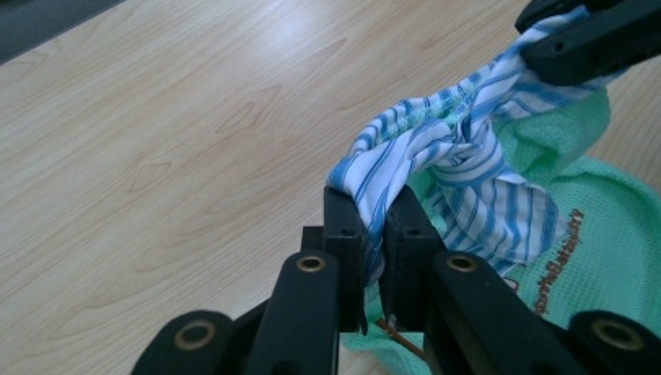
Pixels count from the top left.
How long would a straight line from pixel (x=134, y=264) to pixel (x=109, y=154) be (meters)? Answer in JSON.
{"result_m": 0.089}
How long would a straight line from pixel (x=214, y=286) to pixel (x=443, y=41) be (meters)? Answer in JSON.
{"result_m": 0.251}
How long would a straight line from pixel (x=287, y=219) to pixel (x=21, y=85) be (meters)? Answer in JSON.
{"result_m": 0.253}
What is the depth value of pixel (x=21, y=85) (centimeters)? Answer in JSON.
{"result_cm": 28.1}
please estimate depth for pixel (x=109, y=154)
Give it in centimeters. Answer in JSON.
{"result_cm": 24.8}
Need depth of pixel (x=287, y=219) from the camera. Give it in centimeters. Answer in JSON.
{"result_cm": 22.0}
